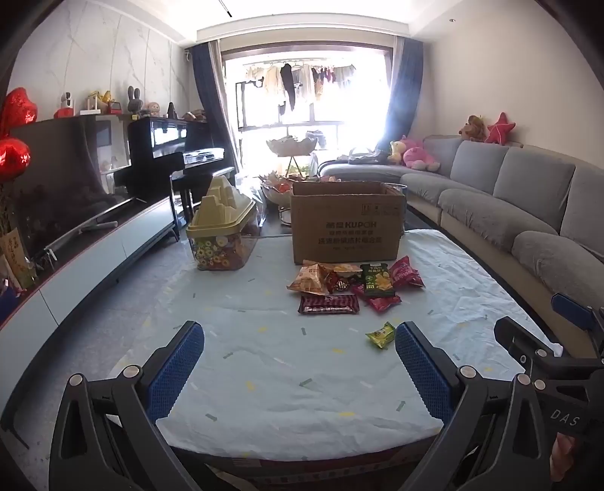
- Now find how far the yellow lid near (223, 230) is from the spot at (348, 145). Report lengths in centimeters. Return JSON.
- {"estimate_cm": 425.9}
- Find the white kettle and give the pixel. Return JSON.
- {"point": null}
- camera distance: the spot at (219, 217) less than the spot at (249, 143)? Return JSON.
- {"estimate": true}
